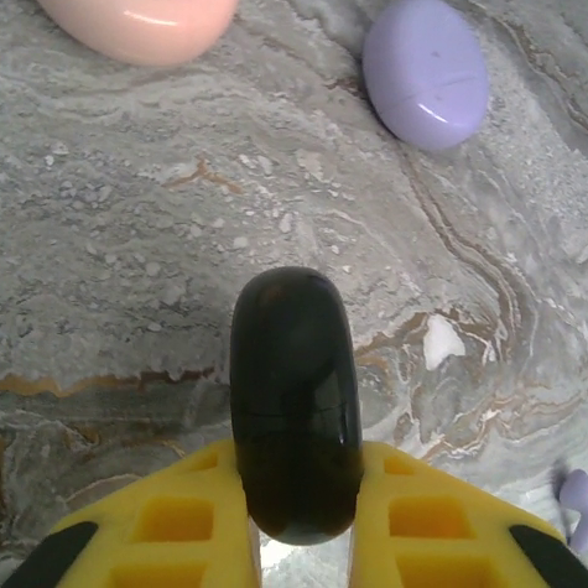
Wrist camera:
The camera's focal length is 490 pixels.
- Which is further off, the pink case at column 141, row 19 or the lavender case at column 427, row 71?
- the lavender case
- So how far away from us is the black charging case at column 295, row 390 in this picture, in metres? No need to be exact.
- 0.07 metres
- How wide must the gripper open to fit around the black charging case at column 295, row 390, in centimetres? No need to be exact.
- 2 centimetres
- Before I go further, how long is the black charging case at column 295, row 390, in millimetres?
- 45 millimetres
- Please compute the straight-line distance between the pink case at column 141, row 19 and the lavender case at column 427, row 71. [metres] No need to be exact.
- 0.09 metres
